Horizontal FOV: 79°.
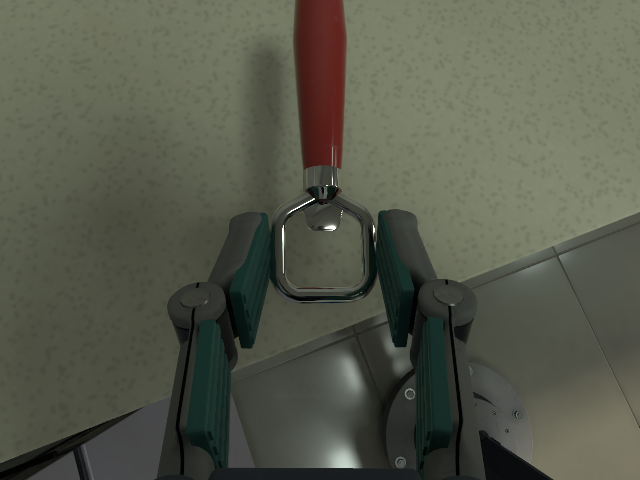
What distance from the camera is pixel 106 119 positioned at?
231mm

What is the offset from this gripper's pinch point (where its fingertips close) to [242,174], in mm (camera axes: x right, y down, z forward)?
(-47, -46, 93)

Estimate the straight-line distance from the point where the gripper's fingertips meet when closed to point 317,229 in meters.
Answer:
0.018

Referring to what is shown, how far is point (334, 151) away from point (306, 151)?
0.011 meters

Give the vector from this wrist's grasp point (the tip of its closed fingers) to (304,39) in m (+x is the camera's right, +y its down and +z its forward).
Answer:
(-0.007, -0.088, 0.018)

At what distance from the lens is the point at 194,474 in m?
0.073

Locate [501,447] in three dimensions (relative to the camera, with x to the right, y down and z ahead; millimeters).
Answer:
(360, 412, 764)

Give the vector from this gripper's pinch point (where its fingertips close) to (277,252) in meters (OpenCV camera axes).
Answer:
(-0.017, -0.002, 0.009)

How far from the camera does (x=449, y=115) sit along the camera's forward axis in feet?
0.800

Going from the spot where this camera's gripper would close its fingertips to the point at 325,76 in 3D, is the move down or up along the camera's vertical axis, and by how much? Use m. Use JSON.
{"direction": "up", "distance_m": 0.071}

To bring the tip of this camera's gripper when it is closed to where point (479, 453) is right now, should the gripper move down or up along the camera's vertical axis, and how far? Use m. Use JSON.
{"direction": "down", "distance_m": 0.035}

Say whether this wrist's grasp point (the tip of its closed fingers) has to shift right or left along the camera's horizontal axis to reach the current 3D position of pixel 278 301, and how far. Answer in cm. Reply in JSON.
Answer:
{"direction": "left", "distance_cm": 2.5}

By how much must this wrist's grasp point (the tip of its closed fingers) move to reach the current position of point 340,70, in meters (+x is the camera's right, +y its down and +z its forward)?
(0.007, -0.075, 0.019)

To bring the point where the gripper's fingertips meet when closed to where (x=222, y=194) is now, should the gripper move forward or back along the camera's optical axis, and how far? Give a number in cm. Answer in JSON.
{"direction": "forward", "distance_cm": 9.0}

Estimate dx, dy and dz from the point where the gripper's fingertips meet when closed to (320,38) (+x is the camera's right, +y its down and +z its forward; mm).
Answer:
(-1, -87, 16)

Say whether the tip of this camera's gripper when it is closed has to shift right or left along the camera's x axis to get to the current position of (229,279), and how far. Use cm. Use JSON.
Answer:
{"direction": "left", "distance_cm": 2.7}

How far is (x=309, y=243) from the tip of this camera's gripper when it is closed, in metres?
0.088

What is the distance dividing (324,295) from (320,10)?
11.3 centimetres

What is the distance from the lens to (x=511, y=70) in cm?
25.2

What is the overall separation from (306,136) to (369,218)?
0.133 ft
